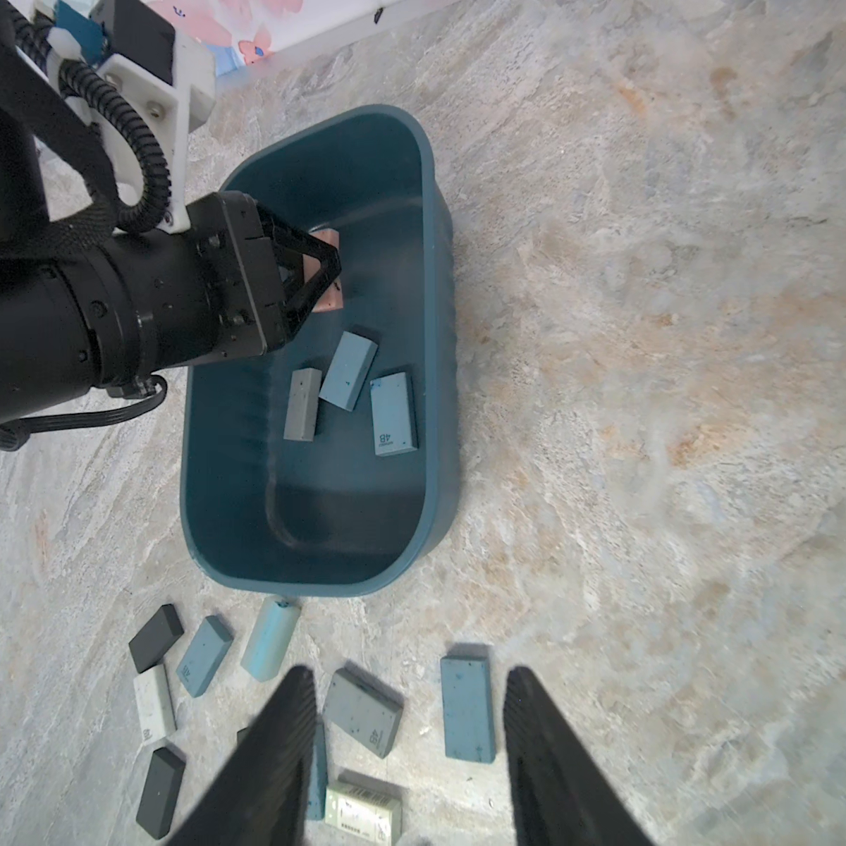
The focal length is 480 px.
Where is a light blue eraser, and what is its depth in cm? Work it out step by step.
Position in the image: (392, 414)
Edges: (387, 375), (396, 454)
Size in the image = √((396 − 387)² + (454 − 375)²) = 80 px
Physical size ≈ 4.5 cm
Distance = focal length × physical size ÷ size in the image = 480 × 4.5 ÷ 80 = 27.0 cm
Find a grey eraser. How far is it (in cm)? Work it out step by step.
Position in the image: (364, 713)
Edges: (328, 691), (395, 734)
Size in the image = √((395 − 328)² + (734 − 691)²) = 80 px
Physical size ≈ 4.5 cm
Distance = focal length × physical size ÷ size in the image = 480 × 4.5 ÷ 80 = 27.0 cm
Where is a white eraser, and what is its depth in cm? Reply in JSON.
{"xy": [360, 808], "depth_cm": 25.6}
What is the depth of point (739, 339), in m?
0.225
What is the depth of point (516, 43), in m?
0.305
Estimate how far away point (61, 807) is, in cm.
37.4
